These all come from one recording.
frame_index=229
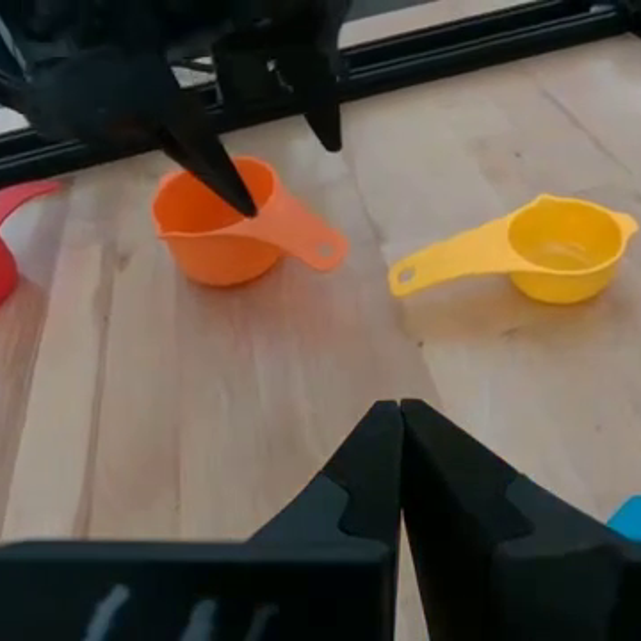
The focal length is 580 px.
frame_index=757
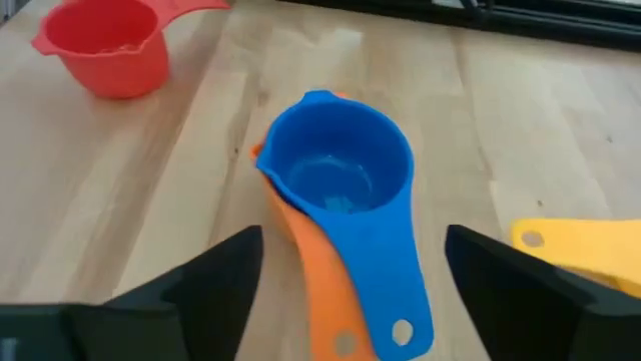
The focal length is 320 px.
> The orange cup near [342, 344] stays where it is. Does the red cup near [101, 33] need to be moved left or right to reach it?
right
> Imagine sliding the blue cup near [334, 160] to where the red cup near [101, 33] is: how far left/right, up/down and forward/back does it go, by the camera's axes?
0.180m to the left, 0.101m up and 0.032m forward
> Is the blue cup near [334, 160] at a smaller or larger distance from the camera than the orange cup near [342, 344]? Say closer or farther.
farther
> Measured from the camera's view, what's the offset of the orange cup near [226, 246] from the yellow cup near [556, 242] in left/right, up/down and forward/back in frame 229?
0.200m to the left, 0.003m down and 0.001m back
